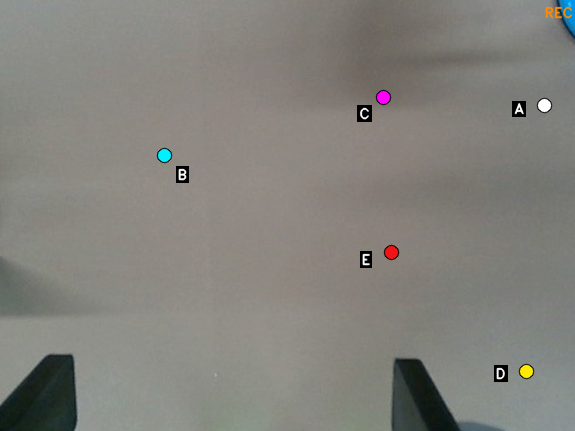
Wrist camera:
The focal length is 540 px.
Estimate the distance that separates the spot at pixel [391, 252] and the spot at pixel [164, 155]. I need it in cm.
26.2 centimeters
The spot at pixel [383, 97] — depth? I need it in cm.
52.4 centimeters
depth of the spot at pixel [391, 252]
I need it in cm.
59.6 centimeters
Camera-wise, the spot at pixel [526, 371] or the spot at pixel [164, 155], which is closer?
the spot at pixel [164, 155]
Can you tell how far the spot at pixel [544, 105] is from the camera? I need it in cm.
53.2 centimeters
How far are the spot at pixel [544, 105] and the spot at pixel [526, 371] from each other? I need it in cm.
32.4 centimeters
